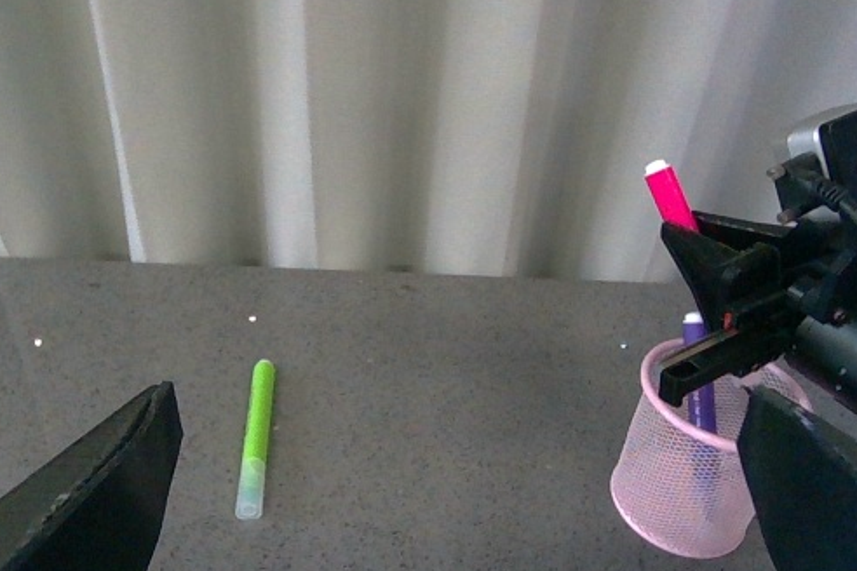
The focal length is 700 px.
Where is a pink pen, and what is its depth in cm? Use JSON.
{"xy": [662, 183], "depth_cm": 30.4}
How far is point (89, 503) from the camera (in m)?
0.07
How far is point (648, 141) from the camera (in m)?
0.59
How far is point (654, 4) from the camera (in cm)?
53.5
